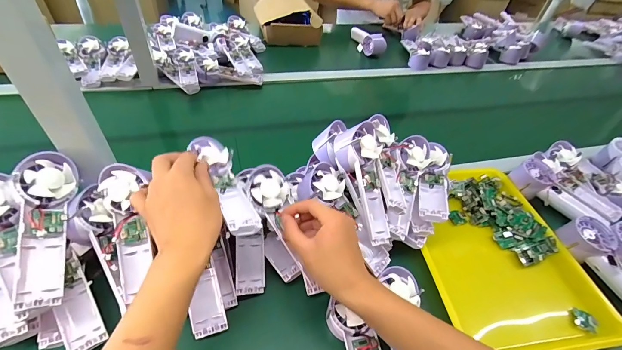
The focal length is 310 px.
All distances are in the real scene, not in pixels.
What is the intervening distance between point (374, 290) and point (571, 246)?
1.265 feet

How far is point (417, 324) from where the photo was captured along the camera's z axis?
309 mm

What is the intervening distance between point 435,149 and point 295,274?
1.103 ft

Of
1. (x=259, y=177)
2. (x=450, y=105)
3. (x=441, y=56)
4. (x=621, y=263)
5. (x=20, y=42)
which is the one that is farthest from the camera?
(x=450, y=105)

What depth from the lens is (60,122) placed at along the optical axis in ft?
1.146

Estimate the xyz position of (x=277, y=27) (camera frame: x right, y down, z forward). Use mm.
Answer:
(-104, -454, 940)

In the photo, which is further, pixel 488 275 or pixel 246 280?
pixel 488 275

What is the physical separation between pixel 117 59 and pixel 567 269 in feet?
3.499

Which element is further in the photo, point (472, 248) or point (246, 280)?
point (472, 248)

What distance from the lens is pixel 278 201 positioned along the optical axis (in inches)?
16.15

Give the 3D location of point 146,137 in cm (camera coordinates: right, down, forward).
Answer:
(-45.0, -10.3, 83.6)

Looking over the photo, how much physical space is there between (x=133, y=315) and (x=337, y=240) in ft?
0.678

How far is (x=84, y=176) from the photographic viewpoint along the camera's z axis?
0.391 metres

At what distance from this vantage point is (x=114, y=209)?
0.384 metres

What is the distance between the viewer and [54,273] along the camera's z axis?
0.353 m

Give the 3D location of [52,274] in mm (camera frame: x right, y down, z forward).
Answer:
(-297, 114, 351)

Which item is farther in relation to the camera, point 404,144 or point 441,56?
point 441,56

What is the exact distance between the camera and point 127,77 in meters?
0.759

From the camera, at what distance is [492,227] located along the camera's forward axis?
0.547m

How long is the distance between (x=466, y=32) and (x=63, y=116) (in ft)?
4.216

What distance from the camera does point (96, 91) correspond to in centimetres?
72.4

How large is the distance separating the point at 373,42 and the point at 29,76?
2.868ft

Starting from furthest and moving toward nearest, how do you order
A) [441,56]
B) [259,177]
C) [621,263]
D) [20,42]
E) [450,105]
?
[450,105] → [441,56] → [621,263] → [259,177] → [20,42]
